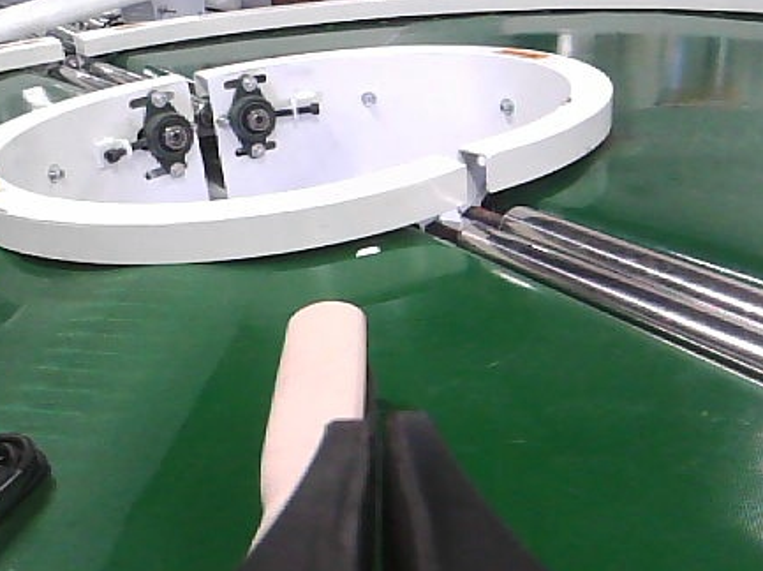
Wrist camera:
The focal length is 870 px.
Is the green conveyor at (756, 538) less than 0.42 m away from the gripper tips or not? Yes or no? yes
